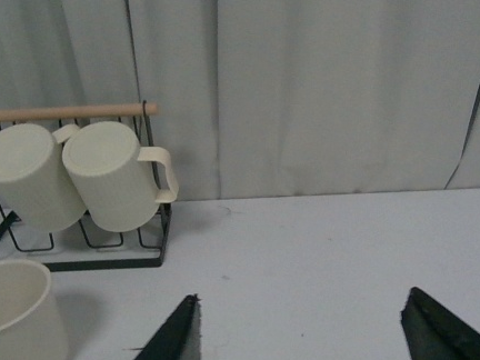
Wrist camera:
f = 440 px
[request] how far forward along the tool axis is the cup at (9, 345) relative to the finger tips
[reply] 162 millimeters.
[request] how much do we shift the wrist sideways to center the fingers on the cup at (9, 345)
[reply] 192 millimeters to the left.
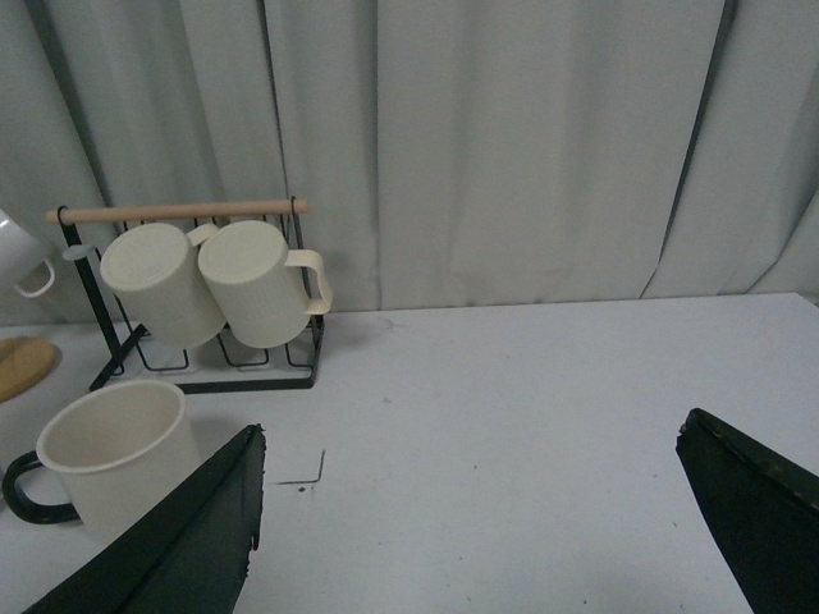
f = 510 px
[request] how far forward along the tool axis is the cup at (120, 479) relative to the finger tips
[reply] 157 millimeters.
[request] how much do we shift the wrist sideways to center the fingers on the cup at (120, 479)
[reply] 199 millimeters to the left.
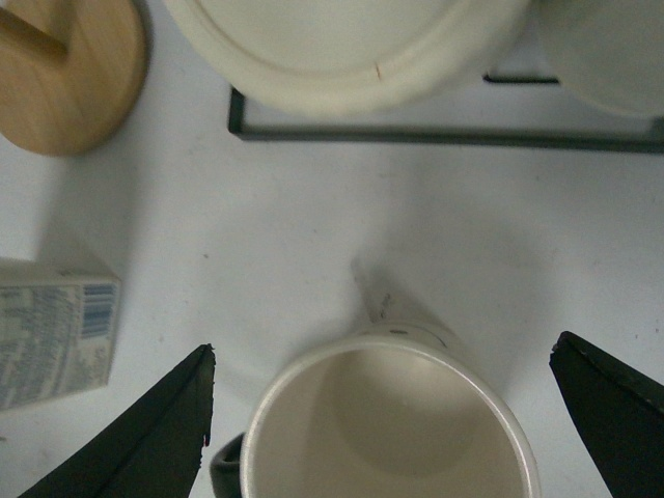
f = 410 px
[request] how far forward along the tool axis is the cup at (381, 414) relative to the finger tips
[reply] 68 millimeters.
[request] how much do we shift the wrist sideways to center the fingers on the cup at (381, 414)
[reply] 17 millimeters to the right.
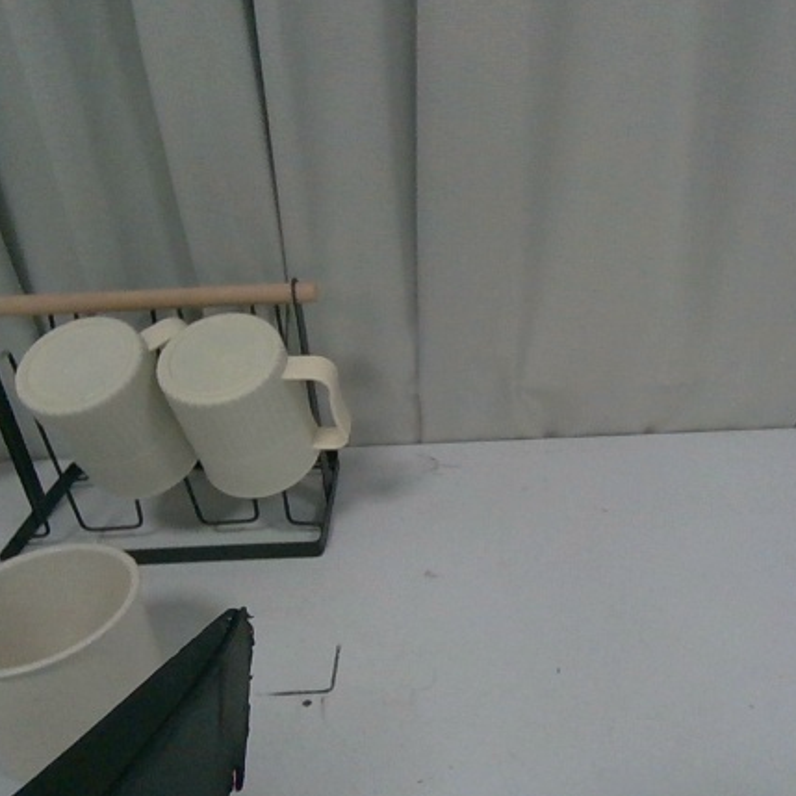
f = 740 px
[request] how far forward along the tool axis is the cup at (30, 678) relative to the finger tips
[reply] 156 millimeters.
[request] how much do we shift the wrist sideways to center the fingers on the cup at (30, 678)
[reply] 203 millimeters to the left.
